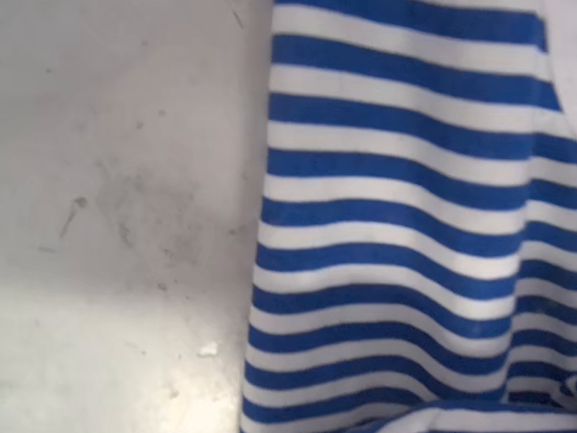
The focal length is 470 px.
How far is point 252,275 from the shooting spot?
113 millimetres

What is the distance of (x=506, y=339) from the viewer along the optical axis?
0.107 m

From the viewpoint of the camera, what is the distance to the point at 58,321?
0.360 feet

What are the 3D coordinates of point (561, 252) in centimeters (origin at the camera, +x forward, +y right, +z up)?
(11.2, 6.7, -0.8)

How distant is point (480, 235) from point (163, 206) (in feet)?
0.225

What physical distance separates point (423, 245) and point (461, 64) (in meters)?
0.035

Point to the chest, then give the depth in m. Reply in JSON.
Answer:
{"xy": [420, 159], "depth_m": 0.101}

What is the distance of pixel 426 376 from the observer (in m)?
0.114

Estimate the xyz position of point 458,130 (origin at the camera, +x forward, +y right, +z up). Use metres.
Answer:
(0.096, 0.034, 0.016)

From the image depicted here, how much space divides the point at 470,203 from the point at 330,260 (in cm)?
3.2

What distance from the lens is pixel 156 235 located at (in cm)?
10.8

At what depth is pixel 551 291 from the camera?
0.376ft

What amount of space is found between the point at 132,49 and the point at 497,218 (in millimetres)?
79

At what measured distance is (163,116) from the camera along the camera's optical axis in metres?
0.102

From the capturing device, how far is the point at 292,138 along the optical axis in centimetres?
9.7
